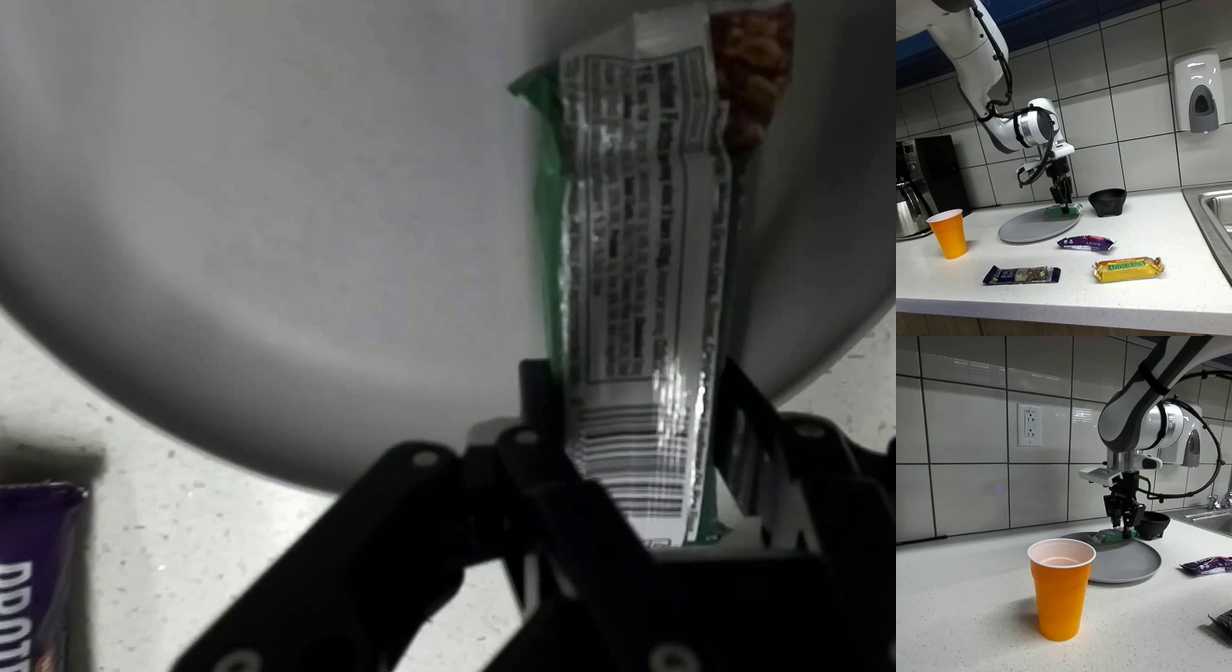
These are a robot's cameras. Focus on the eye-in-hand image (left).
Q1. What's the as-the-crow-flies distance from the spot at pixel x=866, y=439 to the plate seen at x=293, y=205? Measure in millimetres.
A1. around 183 millimetres

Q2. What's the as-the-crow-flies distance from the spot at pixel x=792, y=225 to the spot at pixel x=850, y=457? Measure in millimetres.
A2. around 82 millimetres

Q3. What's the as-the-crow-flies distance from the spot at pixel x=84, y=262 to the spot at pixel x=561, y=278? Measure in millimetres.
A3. around 127 millimetres

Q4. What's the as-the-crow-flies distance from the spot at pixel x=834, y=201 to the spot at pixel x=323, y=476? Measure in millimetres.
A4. around 158 millimetres

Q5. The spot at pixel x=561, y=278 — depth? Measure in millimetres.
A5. around 140 millimetres

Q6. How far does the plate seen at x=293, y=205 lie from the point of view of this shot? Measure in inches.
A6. around 7.1 inches

